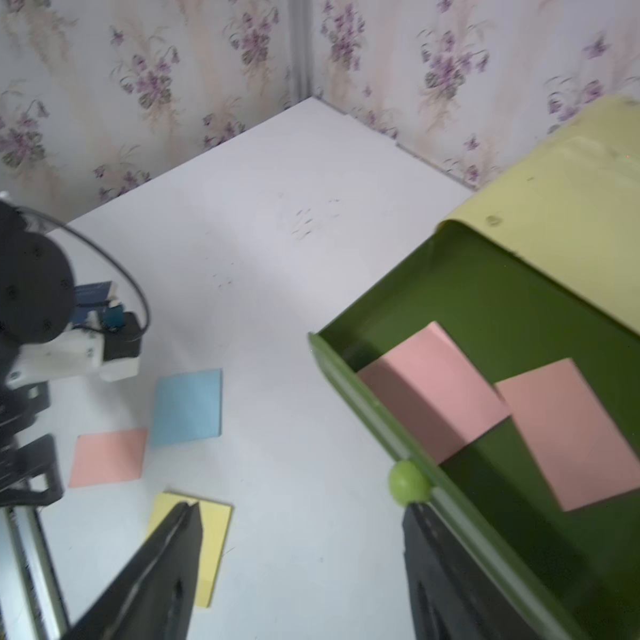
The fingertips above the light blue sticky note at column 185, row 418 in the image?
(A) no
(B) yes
(A)
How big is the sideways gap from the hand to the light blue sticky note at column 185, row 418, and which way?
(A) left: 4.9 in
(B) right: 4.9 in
(A)
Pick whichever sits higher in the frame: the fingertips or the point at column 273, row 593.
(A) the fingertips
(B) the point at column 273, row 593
(A)
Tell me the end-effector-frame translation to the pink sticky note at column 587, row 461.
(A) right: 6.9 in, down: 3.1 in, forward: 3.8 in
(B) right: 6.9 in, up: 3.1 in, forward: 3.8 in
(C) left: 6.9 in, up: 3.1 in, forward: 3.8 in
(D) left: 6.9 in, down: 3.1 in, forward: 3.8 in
(A)
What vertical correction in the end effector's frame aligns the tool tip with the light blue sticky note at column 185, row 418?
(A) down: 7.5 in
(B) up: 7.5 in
(A)
